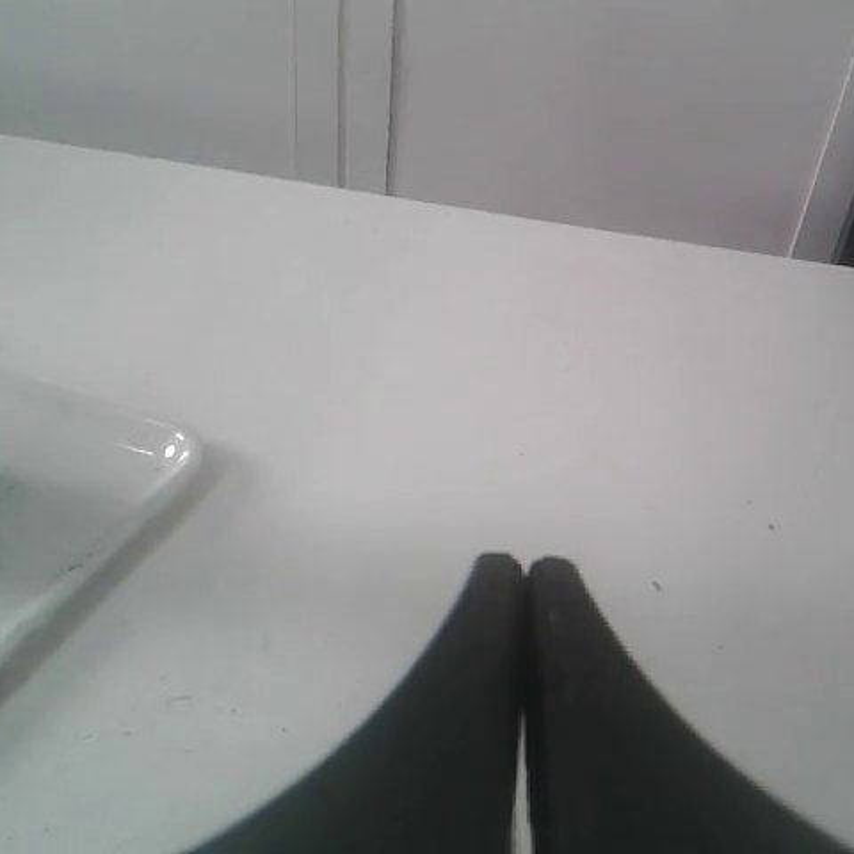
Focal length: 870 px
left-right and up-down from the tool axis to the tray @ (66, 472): left 199 mm and down 100 mm
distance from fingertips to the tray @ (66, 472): 339 mm
